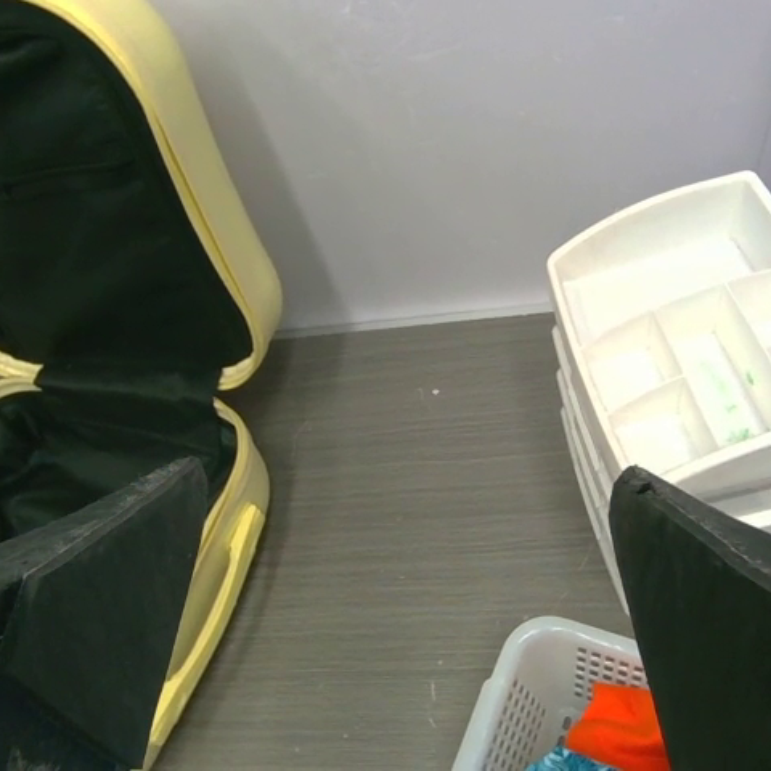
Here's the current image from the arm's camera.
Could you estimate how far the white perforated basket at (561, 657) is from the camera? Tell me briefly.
52.6cm or so.

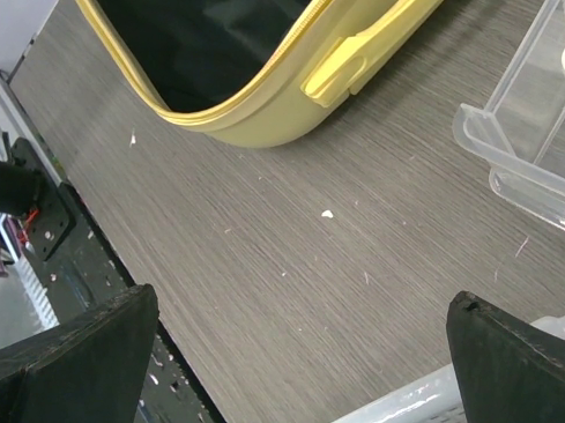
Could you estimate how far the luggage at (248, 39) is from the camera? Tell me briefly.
47.5cm or so.

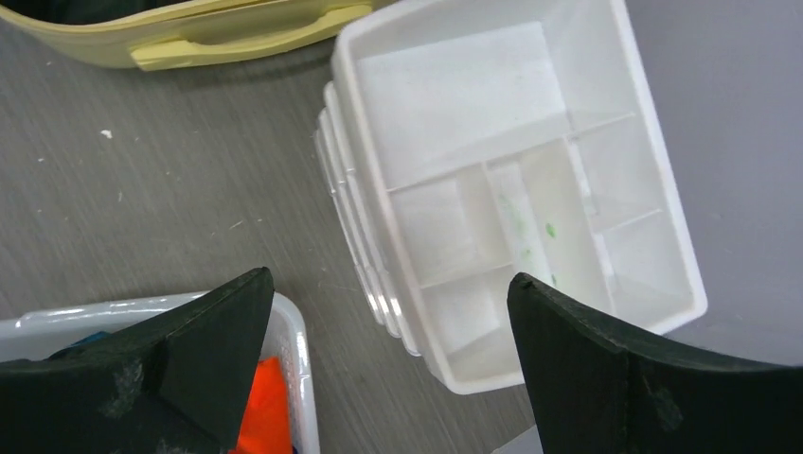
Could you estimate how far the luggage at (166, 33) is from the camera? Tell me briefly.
33.2cm or so.

